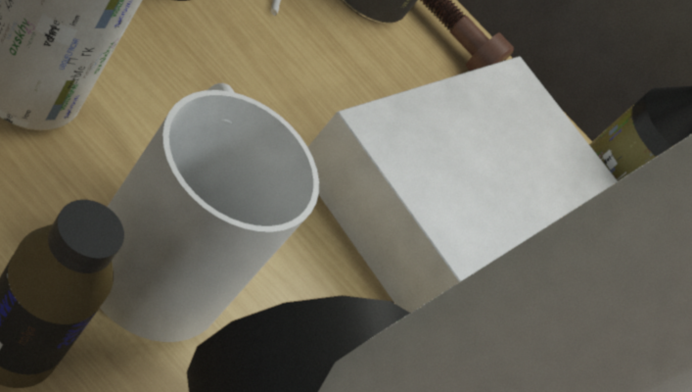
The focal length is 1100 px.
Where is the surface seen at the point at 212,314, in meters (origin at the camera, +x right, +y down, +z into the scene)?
(-0.071, 0.063, 0.591)

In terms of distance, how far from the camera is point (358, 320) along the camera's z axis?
0.458 metres

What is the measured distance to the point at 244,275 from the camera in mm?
562

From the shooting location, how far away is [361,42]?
0.846m

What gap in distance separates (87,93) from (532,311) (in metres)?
0.352

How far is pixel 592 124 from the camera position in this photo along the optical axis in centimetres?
107.6

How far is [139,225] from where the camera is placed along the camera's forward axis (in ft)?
1.791

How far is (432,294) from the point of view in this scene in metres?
0.681

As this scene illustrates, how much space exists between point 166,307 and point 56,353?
6.9cm

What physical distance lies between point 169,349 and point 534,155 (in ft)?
1.026

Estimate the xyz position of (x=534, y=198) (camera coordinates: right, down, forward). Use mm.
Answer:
(128, 2, 750)

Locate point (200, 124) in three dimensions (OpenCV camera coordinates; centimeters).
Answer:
(-7.7, -3.7, 58.0)

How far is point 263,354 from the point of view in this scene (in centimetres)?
45.0

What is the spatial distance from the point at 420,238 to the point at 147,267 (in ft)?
0.623

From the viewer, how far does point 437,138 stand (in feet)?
2.401

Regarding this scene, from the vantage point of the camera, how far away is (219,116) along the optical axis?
0.578m

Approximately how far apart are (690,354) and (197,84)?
454mm
